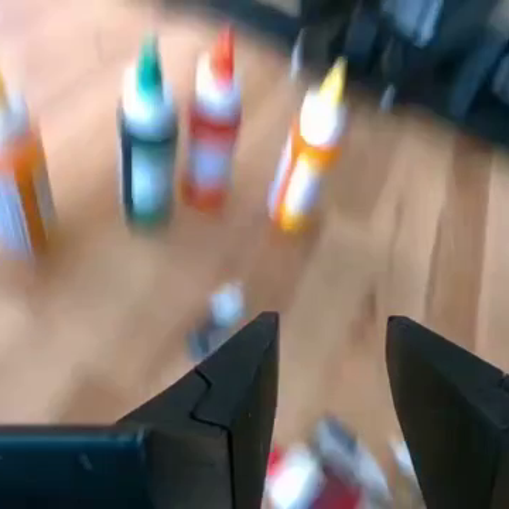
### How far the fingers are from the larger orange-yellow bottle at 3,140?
approx 8 in

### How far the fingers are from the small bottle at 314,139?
approx 8 in

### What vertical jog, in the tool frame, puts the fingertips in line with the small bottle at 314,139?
1 in up

